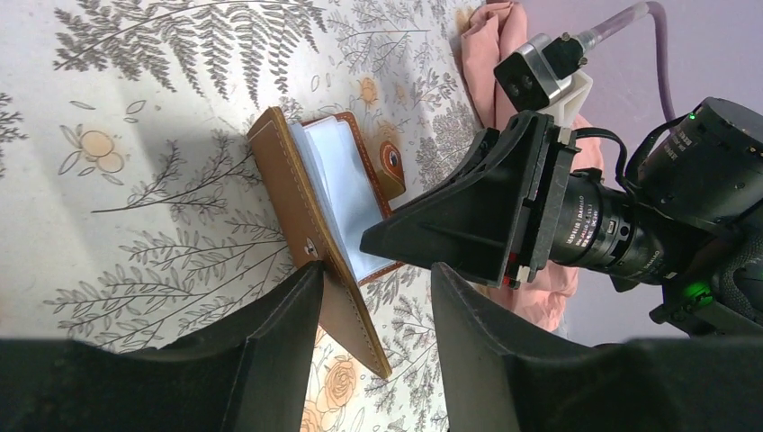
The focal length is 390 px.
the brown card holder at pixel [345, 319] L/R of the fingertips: left
